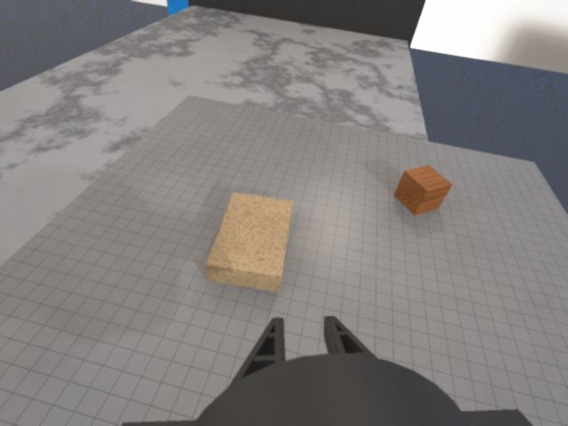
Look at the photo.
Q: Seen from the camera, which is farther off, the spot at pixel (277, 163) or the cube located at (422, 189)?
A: The spot at pixel (277, 163).
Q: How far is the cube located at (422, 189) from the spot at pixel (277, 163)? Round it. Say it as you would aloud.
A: Fourteen centimetres.
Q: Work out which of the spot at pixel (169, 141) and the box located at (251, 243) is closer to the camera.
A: The box located at (251, 243).
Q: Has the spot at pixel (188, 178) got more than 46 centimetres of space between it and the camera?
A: No.
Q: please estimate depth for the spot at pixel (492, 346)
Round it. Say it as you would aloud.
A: Twenty centimetres.
